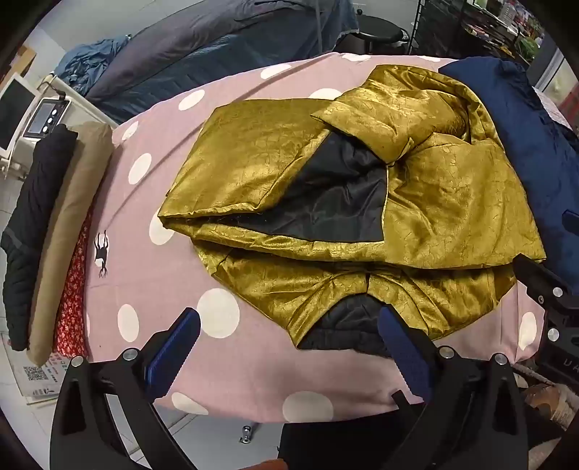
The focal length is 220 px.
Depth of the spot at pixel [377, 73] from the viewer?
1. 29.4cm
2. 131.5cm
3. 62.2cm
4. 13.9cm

1

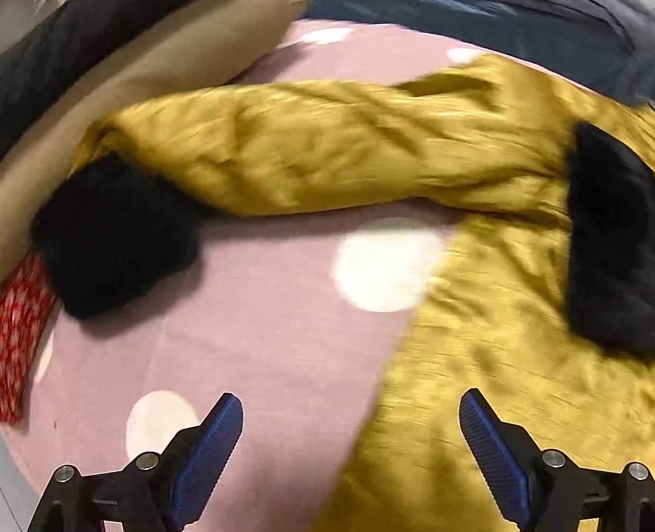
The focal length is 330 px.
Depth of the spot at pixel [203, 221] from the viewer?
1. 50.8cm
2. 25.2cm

2

